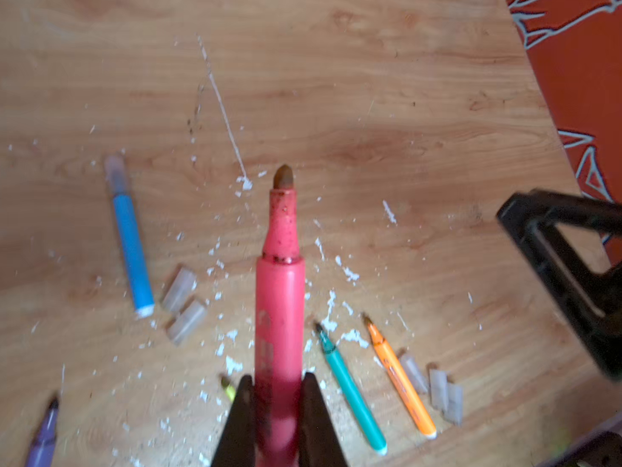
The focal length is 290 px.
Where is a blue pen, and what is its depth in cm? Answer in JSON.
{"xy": [113, 164], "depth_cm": 26.1}
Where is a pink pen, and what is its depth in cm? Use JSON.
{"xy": [280, 265], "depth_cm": 8.0}
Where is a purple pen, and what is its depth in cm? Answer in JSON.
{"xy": [40, 458], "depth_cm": 19.8}
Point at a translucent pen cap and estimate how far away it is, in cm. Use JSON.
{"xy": [190, 318], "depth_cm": 24.8}
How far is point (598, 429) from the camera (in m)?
0.36
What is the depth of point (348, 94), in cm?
36.6
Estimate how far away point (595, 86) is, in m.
0.49
